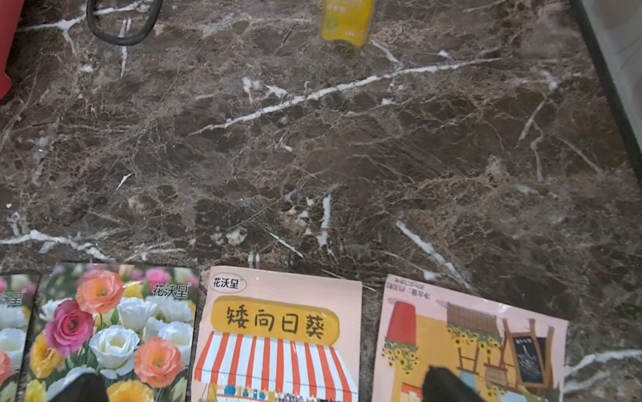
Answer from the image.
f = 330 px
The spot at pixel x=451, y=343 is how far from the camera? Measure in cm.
24.0 centimetres from the camera.
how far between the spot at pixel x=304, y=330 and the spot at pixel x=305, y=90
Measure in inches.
Roughly 7.5 inches.
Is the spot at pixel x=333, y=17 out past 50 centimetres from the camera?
no
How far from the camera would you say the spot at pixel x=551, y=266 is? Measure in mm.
Looks like 267 millimetres.
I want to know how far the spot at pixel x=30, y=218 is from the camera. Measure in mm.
Depth: 240 millimetres.
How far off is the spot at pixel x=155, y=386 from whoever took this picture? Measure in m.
About 0.212 metres.
